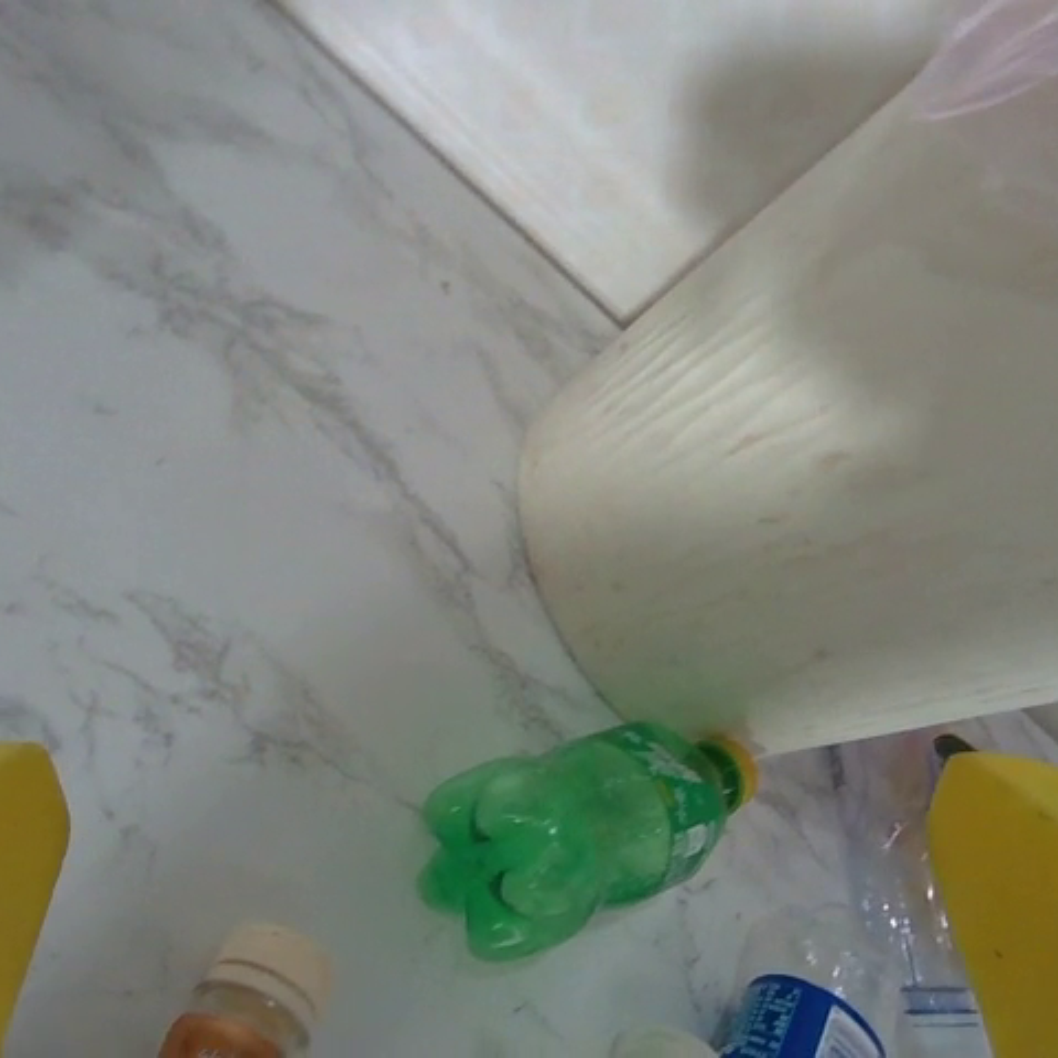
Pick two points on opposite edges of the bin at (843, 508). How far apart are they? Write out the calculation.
Physical size: about 23.4 cm
Opposite edges: (857, 131), (857, 737)
Size in the image = 737 - 131 = 606 px
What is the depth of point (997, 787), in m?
0.084
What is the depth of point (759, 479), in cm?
30.7
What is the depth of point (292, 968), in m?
0.225
